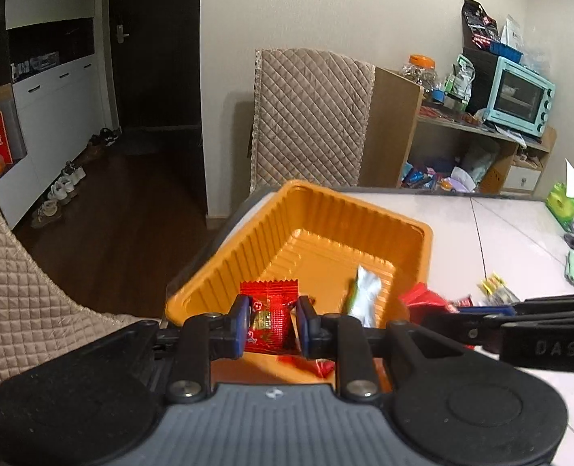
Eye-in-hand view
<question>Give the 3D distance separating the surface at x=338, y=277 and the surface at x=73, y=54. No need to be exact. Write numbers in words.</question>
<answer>two hundred seventy-two centimetres</answer>
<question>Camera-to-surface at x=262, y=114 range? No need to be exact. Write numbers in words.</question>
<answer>one hundred one centimetres</answer>
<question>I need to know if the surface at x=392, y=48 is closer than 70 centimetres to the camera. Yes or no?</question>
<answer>no</answer>
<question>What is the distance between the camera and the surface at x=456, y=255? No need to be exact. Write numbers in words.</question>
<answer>forty-four centimetres</answer>
